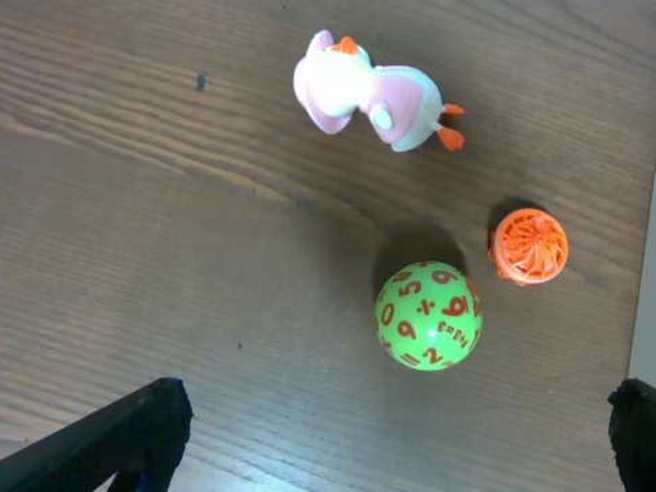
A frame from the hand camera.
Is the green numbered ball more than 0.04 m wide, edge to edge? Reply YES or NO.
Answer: YES.
